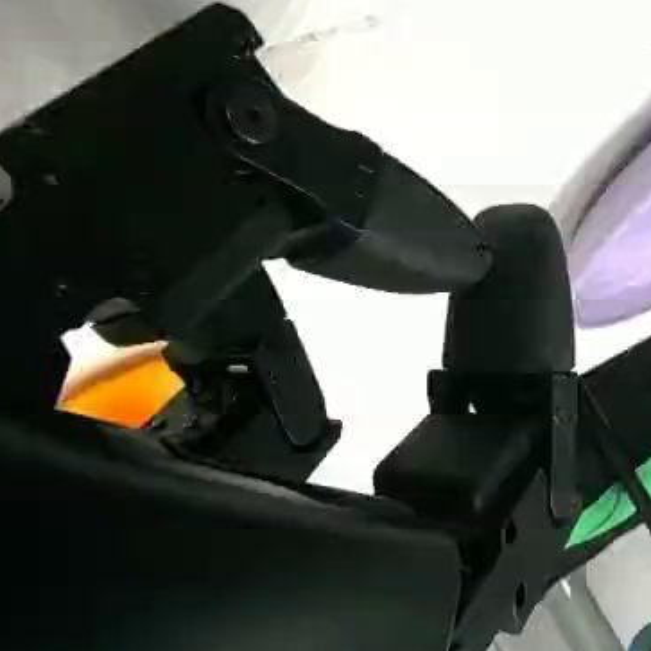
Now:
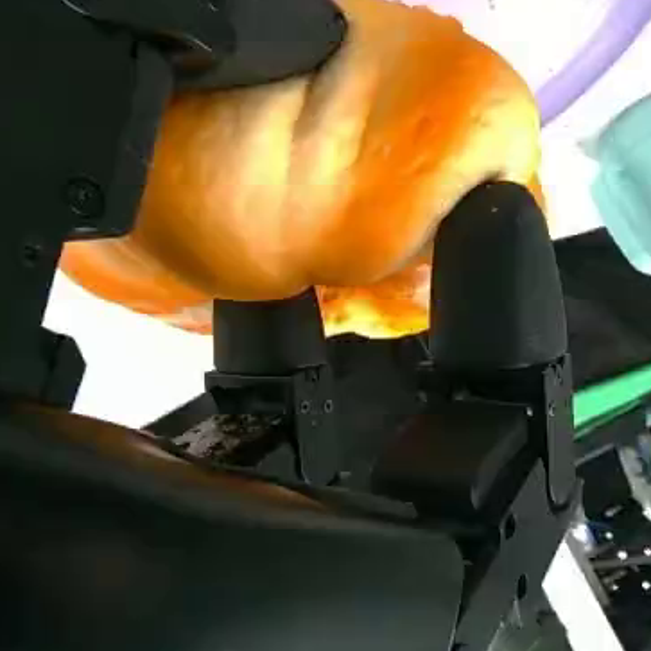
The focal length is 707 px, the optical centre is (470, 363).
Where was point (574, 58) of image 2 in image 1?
out of view
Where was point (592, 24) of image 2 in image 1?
out of view
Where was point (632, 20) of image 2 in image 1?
out of view
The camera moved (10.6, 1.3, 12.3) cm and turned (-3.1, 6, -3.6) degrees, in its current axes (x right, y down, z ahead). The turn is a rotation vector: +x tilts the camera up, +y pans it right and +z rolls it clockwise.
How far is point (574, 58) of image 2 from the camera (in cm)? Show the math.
Match in image 1: out of view, so can't triangulate
Estimated depth ≈ 27.6 cm
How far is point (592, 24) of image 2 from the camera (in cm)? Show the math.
Match in image 1: out of view, so can't triangulate
Estimated depth ≈ 26.4 cm
